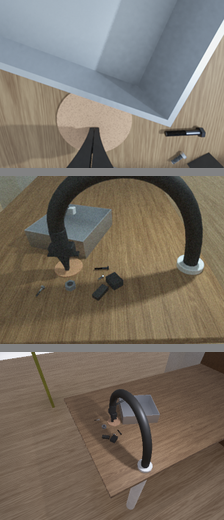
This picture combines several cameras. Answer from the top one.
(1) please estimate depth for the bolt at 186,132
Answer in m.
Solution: 0.188 metres
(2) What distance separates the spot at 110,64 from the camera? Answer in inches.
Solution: 6.2 inches
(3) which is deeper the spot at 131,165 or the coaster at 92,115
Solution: the spot at 131,165
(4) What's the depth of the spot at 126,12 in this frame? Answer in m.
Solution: 0.143 metres
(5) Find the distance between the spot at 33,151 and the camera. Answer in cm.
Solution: 19.1 centimetres
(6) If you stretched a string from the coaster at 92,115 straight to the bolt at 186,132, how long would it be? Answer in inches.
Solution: 5.2 inches
